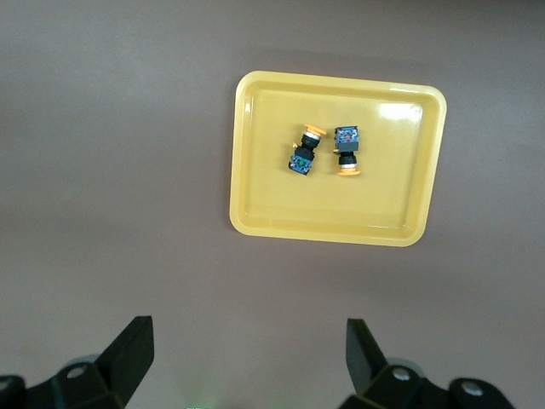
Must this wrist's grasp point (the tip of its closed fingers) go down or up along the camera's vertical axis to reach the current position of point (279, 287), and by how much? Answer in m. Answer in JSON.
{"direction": "down", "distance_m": 0.091}

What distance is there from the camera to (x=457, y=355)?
637 millimetres

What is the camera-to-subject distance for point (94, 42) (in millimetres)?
521

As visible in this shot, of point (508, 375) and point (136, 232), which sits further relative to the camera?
point (508, 375)

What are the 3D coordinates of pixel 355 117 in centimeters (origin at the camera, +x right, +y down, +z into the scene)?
(13.4, -14.7, 54.6)

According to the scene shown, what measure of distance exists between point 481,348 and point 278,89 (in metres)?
0.62

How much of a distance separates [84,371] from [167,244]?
19.75 inches

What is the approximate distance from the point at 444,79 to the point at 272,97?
28.2cm

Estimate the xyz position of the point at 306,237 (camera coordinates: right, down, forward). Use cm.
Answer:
(5.4, 5.4, 56.7)

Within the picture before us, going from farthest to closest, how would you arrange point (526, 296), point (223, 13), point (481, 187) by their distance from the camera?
1. point (526, 296)
2. point (481, 187)
3. point (223, 13)

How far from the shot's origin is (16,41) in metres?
0.52

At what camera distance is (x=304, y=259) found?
1.958 feet

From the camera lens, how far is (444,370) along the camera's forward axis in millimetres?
643

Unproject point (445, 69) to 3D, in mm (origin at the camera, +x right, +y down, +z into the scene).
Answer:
(276, -220, 528)

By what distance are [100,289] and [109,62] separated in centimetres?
40.0

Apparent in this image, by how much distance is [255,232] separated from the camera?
563mm

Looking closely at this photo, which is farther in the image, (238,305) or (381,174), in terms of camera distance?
(238,305)

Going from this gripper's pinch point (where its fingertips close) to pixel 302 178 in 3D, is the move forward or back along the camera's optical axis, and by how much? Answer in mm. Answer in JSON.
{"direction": "forward", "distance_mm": 404}

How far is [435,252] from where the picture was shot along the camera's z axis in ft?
1.95

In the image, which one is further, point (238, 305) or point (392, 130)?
point (238, 305)

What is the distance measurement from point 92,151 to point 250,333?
1.425 feet

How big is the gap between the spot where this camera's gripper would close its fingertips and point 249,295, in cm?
46.2

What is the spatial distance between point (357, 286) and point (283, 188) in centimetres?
22.8

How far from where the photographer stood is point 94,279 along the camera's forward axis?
0.61m

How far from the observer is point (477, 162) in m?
0.56

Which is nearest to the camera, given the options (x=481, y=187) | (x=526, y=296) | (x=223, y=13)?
(x=223, y=13)

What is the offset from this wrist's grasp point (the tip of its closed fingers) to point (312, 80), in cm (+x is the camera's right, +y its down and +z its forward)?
(7.0, -25.5, 34.7)
